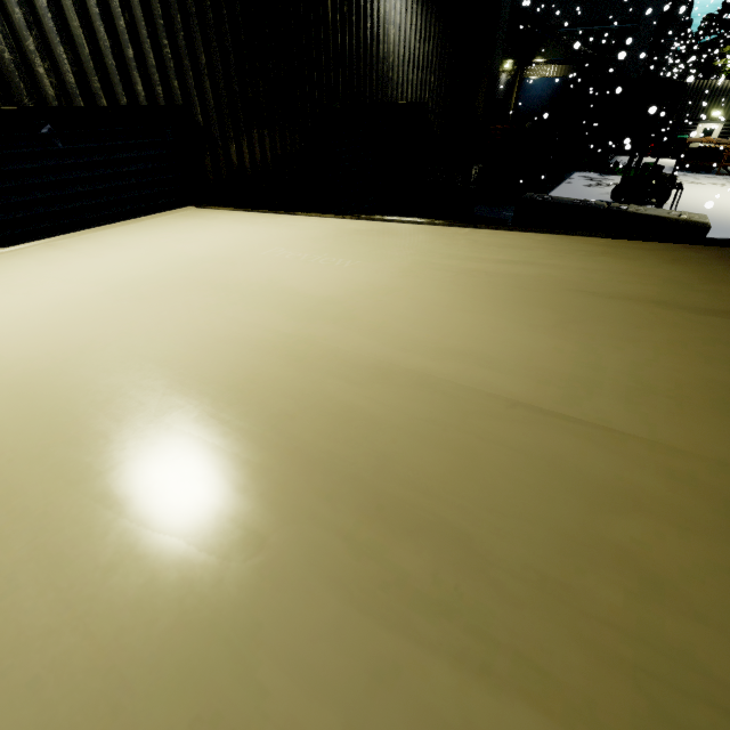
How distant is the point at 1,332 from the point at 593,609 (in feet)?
6.49

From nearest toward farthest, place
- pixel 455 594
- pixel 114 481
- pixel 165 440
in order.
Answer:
pixel 455 594 → pixel 114 481 → pixel 165 440

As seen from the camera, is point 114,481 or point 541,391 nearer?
point 114,481

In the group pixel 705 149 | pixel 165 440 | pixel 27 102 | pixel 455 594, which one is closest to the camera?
pixel 455 594

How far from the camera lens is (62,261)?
87.1 inches

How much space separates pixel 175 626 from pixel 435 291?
125 centimetres

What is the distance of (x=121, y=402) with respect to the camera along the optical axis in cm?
96

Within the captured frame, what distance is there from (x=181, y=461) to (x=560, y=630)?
28.3 inches

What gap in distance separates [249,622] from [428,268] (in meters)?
1.46

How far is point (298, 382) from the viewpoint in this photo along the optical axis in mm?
980

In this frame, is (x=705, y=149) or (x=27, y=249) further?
(x=705, y=149)

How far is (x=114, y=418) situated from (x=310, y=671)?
0.76 meters

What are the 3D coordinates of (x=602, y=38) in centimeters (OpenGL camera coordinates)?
(1549, 2129, -2378)

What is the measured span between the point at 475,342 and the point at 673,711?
82cm

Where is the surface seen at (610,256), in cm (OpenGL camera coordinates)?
(109, 48, -162)

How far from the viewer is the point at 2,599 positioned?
0.56 meters

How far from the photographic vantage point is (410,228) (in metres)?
2.29

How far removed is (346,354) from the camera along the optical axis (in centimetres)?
108

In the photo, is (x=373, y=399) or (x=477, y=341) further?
(x=477, y=341)

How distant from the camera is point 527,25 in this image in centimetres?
929

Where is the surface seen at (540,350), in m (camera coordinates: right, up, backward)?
(0.49, 0.04, -1.03)

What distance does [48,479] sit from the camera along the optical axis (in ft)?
2.48

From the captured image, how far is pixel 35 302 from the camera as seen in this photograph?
1.64 meters
